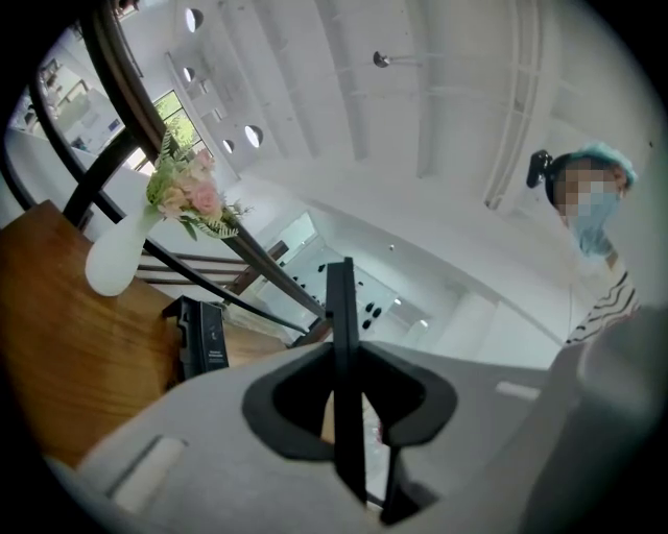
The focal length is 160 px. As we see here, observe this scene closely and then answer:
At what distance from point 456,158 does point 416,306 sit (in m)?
3.34

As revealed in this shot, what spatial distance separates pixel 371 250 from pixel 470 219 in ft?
8.40

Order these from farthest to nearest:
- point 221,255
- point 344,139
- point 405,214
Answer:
point 344,139
point 405,214
point 221,255

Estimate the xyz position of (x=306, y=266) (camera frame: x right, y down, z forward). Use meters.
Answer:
(-0.947, -0.007, 4.397)

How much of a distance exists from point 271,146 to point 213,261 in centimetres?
470.1

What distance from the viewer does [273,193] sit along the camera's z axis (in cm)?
360.5

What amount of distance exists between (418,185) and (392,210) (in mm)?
920

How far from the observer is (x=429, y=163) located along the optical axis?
100.63 inches

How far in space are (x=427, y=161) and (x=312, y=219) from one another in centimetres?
304.9

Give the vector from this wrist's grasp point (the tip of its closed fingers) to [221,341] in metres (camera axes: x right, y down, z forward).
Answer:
(-0.371, 0.178, 0.283)

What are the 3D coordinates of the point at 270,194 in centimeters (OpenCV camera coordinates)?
(-174.6, -183.6, 360.5)

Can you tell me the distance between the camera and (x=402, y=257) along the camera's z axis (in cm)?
399.1

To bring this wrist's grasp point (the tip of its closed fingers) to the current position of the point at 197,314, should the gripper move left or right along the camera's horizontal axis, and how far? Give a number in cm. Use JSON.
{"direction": "left", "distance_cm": 41.1}

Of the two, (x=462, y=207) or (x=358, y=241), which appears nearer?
(x=462, y=207)

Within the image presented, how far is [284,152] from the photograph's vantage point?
4.23m

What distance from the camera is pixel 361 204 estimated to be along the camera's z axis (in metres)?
2.48

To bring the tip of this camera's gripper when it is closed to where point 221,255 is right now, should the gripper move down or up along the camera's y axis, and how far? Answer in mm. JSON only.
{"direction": "up", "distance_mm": 207}

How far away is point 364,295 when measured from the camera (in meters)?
4.14

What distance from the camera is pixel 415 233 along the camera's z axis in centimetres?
196.3

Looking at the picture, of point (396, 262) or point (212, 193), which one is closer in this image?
point (212, 193)

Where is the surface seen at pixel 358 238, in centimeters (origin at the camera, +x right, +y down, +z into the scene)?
(52.6, -80.1, 436.4)

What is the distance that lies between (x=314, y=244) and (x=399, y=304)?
2914 millimetres

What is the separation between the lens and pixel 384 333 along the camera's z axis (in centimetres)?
410.1

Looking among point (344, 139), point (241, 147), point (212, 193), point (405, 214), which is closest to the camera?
point (212, 193)

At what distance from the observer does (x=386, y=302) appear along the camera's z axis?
4.00m

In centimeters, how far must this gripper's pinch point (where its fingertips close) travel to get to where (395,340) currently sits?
461.1
